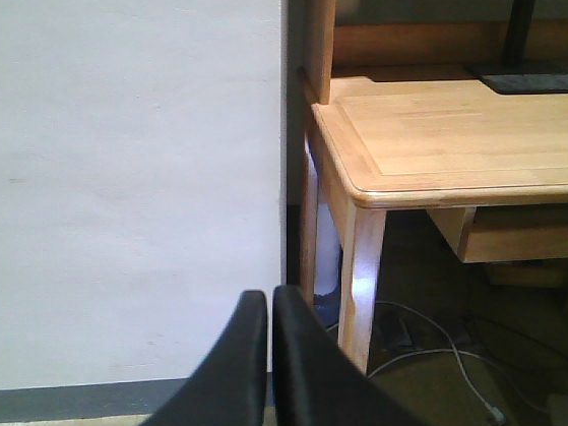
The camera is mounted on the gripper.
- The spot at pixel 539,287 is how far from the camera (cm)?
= 157.8
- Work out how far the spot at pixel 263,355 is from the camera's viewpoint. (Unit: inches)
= 3.5
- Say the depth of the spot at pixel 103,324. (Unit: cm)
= 102.7
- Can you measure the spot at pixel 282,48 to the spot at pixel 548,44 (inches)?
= 24.0
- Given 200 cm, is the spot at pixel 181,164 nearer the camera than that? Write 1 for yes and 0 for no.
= 1
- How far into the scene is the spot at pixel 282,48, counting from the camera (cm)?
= 76.6
